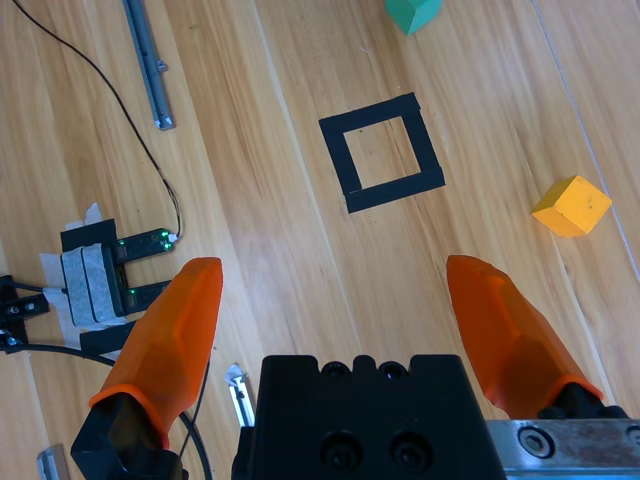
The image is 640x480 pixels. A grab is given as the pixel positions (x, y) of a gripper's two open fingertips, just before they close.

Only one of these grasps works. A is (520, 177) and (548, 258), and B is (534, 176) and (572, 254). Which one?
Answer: B

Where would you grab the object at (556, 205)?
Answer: [[539, 245], [573, 168]]

